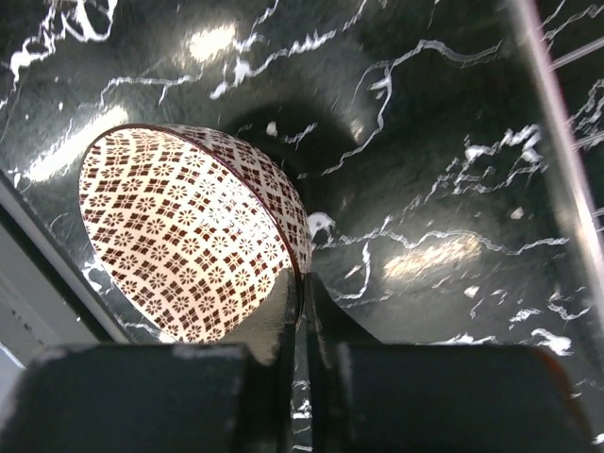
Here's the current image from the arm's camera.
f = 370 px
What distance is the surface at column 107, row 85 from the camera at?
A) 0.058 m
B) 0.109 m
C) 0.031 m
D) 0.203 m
D
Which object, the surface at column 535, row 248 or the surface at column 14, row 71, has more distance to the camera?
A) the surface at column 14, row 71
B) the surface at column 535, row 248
A
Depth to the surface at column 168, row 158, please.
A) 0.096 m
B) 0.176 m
B
